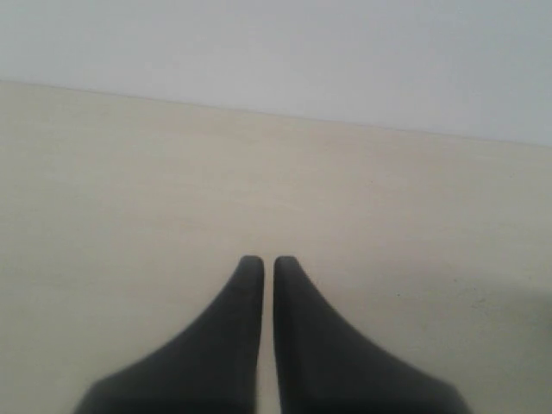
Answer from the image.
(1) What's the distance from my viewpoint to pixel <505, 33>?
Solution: 61 centimetres
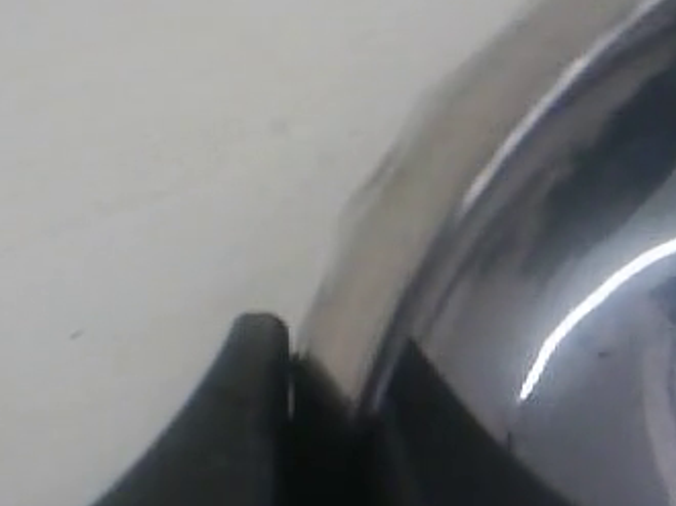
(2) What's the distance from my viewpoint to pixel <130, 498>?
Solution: 8 centimetres
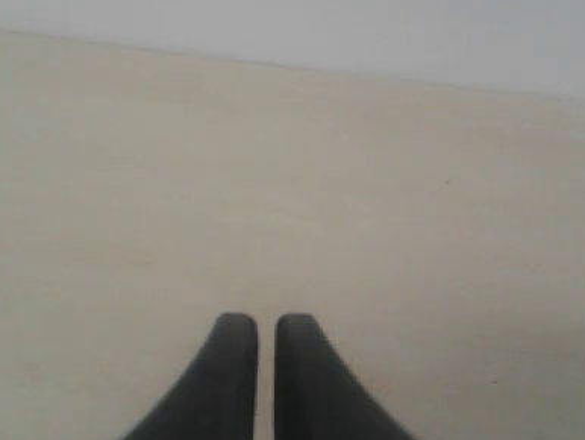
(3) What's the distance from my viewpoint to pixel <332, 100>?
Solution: 65 centimetres
